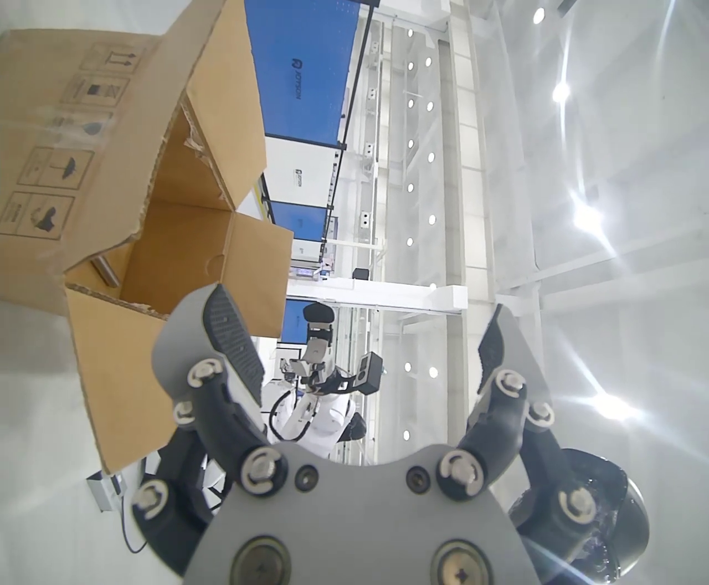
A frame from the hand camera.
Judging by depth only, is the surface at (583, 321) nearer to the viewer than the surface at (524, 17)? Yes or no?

Yes

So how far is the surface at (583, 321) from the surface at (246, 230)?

Approx. 4.57 metres

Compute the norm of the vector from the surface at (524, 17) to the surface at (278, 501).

Approx. 7.25 metres

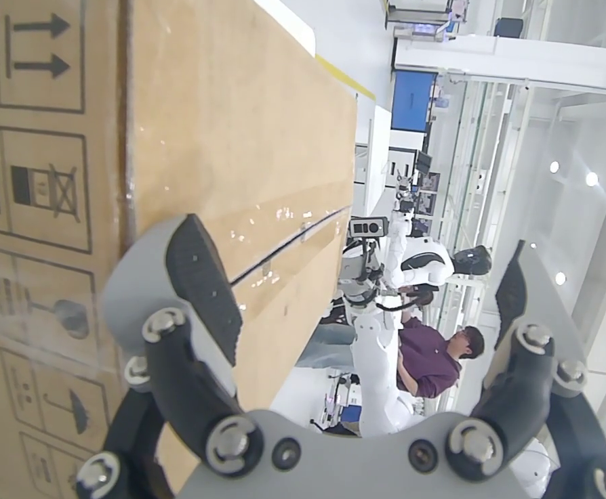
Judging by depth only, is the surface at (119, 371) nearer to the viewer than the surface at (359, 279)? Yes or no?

Yes

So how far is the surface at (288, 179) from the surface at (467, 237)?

Approx. 7.04 metres

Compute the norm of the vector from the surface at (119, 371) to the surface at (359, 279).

Approx. 0.42 metres

